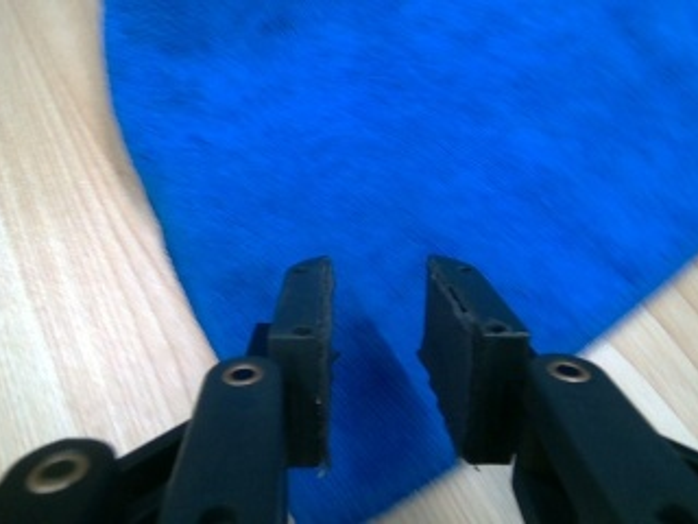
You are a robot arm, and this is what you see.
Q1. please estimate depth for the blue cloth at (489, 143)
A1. 16.4 centimeters

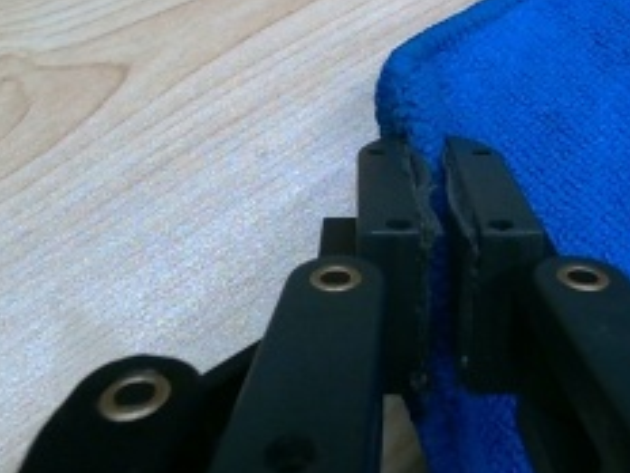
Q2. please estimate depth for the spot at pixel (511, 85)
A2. 11.2 centimeters

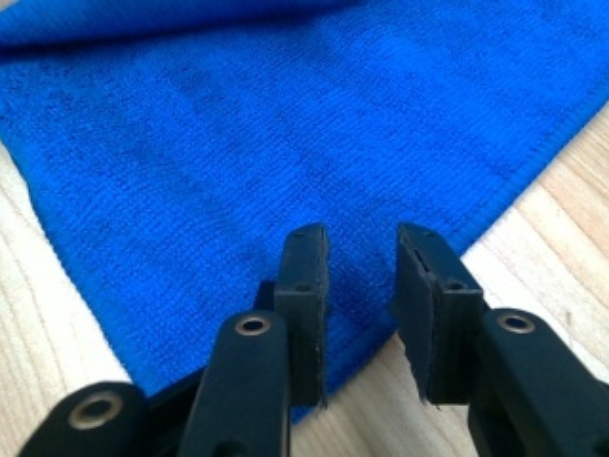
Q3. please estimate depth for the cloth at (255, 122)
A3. 11.8 centimeters

